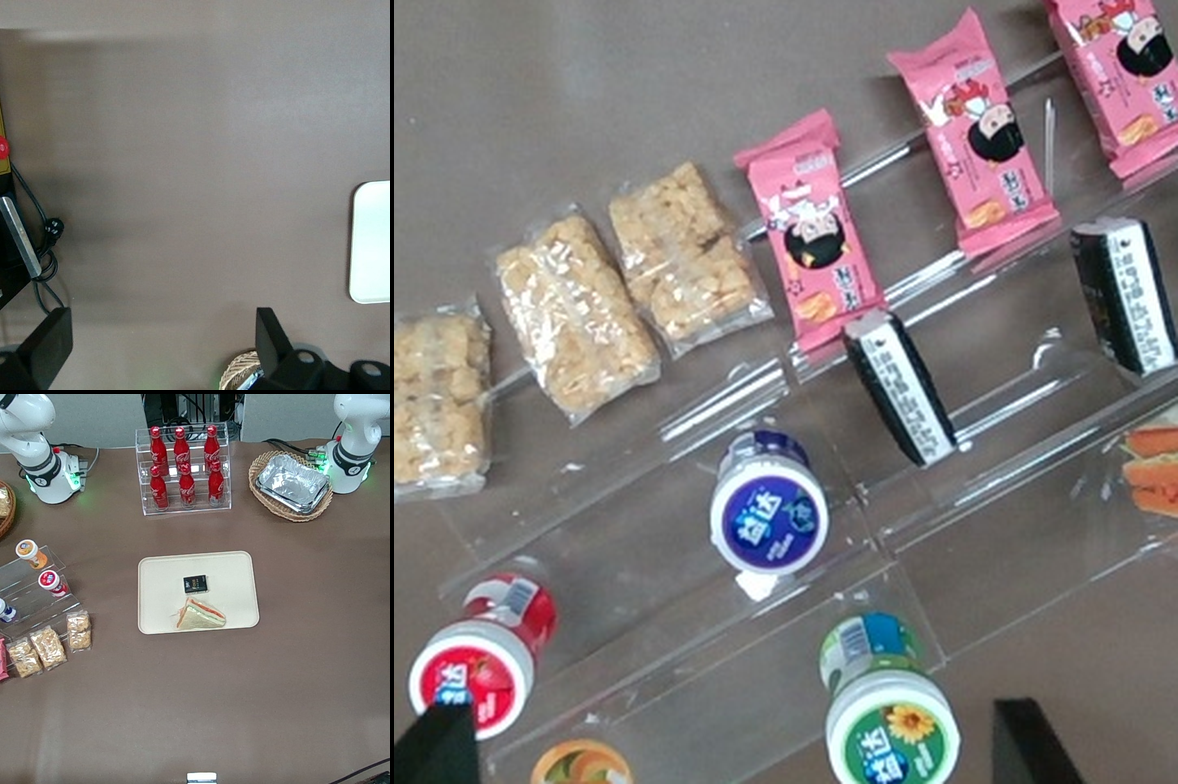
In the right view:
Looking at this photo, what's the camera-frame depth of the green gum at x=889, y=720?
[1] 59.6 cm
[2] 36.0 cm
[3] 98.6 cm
2
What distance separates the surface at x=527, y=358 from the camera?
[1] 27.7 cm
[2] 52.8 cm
2
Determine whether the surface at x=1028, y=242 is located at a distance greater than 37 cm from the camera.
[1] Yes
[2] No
1
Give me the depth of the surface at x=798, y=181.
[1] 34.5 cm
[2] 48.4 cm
2
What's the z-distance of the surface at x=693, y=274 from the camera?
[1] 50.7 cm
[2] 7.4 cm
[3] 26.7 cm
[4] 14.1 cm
1
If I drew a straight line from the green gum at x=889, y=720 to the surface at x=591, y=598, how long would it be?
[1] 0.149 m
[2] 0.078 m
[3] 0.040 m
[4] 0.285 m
4
